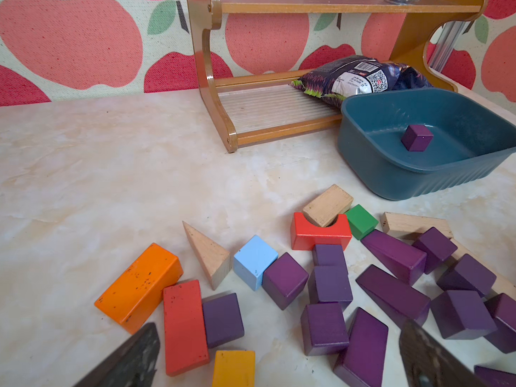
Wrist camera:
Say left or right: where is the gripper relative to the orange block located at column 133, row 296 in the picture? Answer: right
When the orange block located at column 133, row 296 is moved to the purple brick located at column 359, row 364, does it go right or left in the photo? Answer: right
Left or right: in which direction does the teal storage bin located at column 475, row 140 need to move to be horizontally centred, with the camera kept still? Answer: left
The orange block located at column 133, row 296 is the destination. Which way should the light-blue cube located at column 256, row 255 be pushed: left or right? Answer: left
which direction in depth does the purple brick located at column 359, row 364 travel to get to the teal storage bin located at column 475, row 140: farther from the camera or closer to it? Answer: farther
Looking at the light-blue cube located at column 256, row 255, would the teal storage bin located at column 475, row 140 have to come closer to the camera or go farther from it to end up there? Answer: closer
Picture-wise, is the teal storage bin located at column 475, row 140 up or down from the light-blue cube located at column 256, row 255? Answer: up
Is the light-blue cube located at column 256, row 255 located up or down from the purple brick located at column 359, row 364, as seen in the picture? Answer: up
